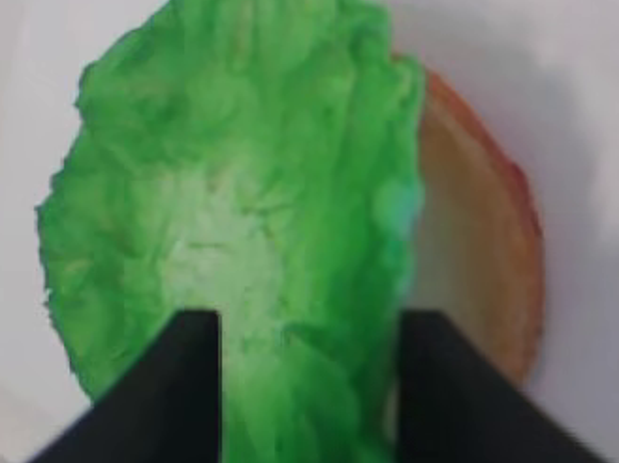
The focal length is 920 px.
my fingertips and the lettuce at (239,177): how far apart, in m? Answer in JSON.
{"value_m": 0.030}

